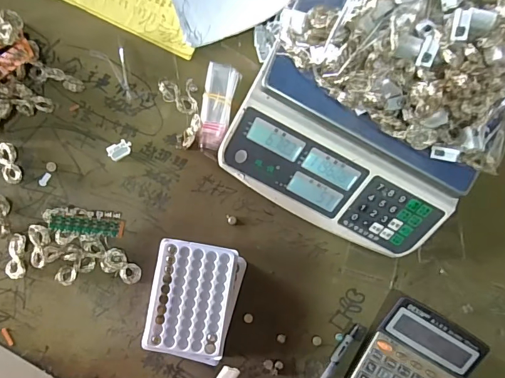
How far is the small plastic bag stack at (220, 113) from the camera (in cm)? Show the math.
Edge pixels: (226, 65), (205, 151)
True size ≈ 11.6 cm
Size in the image = √((226 - 205)² + (151 - 65)²) = 89 px
Focal length ≈ 400 px
Distance = focal length · true size / size in the image = 400 · 11.6 / 89 = 52.1 cm
